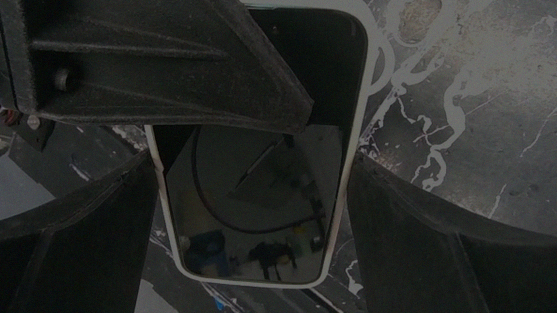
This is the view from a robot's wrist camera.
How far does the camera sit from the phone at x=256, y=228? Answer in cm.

15.6

